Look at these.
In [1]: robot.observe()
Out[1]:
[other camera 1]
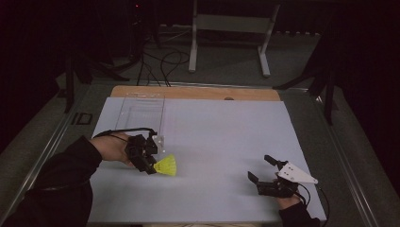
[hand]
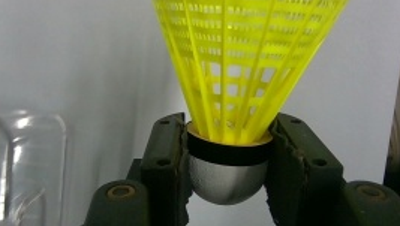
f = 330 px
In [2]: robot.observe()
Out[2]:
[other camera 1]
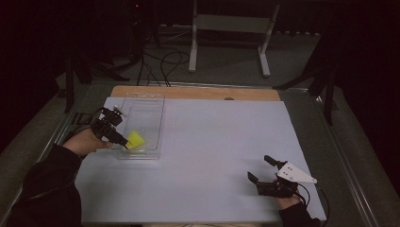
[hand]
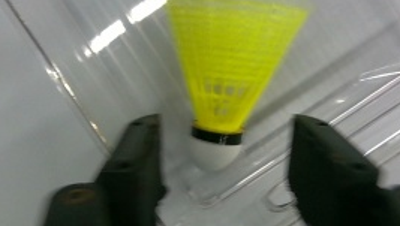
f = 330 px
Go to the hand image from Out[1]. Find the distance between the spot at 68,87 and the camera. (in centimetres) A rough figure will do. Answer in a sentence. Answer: Seen from the camera, the spot at 68,87 lies at a depth of 19 centimetres.
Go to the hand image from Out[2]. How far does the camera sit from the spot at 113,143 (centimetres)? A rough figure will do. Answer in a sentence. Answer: The depth of the spot at 113,143 is 19 centimetres.
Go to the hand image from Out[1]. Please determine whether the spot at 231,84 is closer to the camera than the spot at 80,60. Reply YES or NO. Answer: YES
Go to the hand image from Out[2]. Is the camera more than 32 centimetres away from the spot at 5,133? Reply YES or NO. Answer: NO
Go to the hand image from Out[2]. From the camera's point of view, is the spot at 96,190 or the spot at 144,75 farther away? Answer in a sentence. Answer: For the spot at 144,75 versus the spot at 96,190, the deeper object is the spot at 144,75.
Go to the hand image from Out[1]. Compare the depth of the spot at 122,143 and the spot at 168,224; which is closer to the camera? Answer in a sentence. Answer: Of the spot at 122,143 and the spot at 168,224, the lower depth value goes to the spot at 168,224.
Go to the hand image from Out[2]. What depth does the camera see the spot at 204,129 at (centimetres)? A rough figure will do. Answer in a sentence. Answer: The estimated depth of the spot at 204,129 from the camera is 16 centimetres.
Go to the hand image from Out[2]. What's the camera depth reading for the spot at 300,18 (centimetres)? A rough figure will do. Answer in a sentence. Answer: The depth of the spot at 300,18 is 18 centimetres.
